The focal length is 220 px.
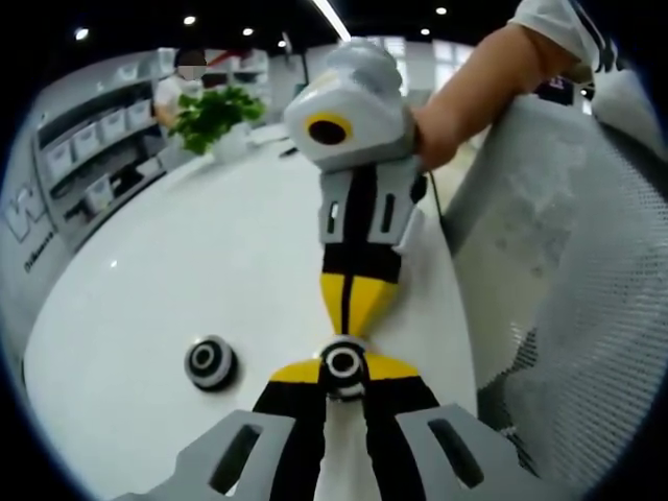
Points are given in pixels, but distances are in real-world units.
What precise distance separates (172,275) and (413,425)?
0.298m

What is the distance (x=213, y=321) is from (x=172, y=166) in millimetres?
1298

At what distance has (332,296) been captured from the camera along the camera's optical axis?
0.487 feet

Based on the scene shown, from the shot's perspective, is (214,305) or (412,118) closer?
(412,118)

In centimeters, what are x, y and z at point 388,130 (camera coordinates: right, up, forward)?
(2.8, 7.2, 11.2)

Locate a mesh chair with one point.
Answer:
[583, 262]

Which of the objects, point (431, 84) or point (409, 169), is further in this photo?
point (431, 84)

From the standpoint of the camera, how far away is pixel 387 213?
0.450 feet

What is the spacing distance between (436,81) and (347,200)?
4696 mm

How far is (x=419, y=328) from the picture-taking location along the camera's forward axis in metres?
0.152

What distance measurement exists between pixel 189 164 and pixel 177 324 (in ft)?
3.643

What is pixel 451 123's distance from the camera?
6.42 inches

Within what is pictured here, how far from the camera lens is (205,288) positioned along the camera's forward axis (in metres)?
0.205

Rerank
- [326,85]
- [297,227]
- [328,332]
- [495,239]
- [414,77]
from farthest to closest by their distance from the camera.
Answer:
[414,77], [297,227], [495,239], [328,332], [326,85]

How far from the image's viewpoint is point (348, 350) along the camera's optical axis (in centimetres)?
12.3

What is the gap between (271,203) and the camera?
33.6 centimetres

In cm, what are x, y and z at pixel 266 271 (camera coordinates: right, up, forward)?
(-7.3, -1.6, 21.5)

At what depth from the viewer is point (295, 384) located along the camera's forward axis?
0.082 meters
